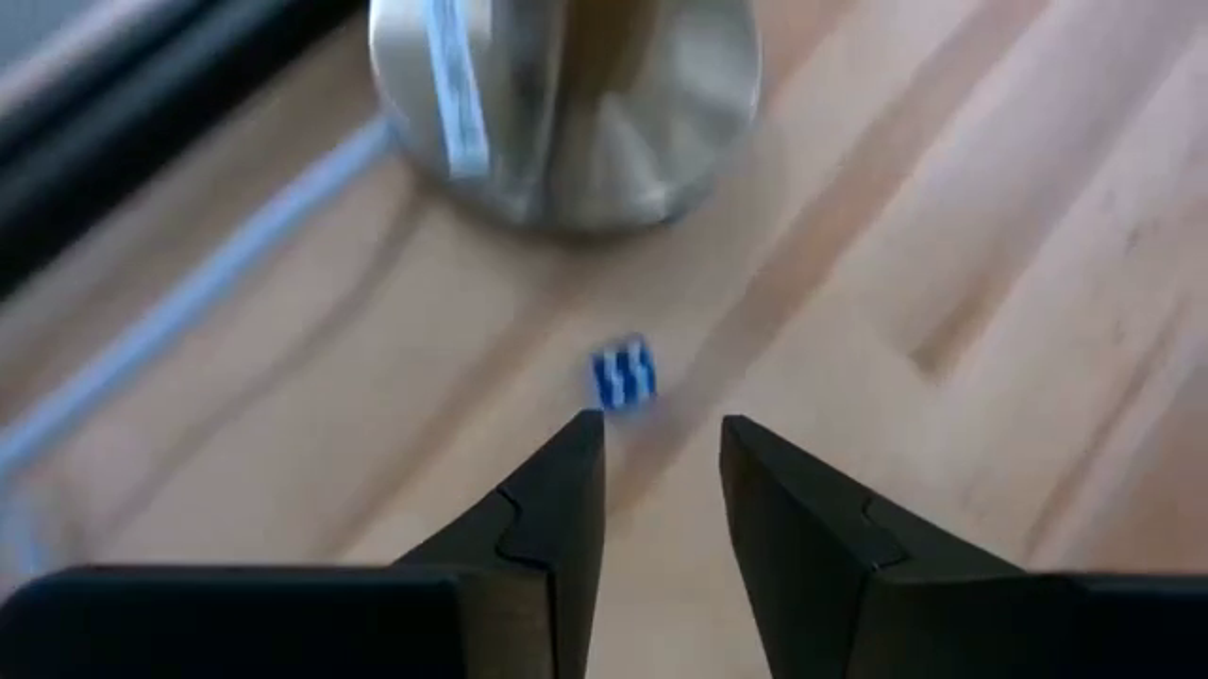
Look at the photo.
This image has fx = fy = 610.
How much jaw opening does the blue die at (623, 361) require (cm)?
1.5 centimeters
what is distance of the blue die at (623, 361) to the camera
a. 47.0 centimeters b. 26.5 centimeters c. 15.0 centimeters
c.
